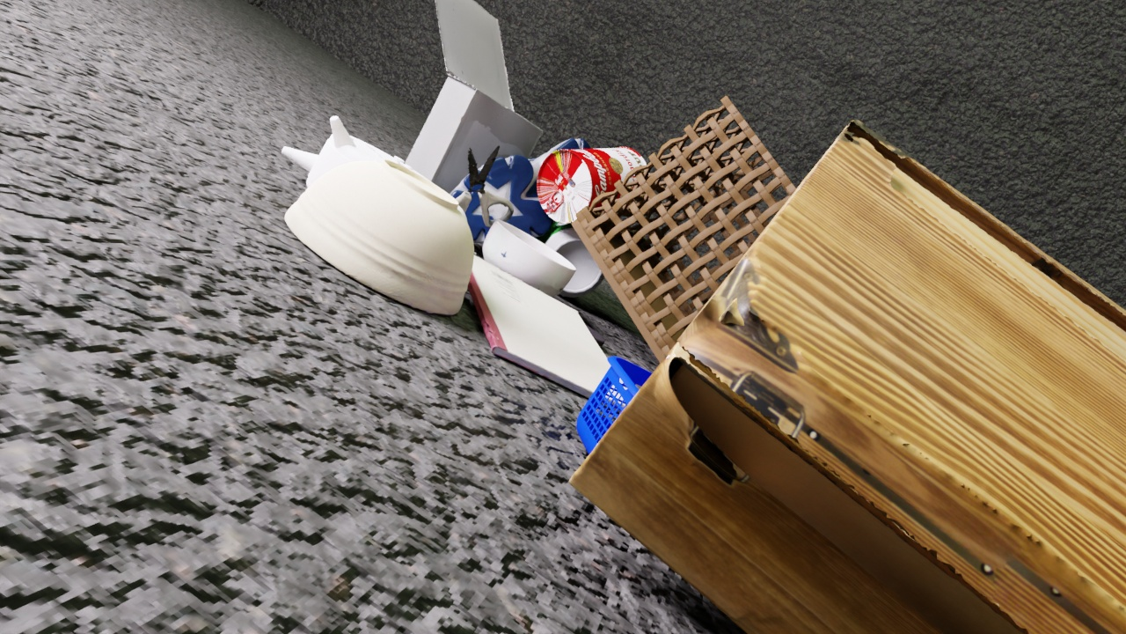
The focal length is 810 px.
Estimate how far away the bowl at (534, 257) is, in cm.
88.3
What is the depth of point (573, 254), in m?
1.001
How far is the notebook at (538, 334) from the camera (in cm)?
71.3
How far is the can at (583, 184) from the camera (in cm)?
98.1
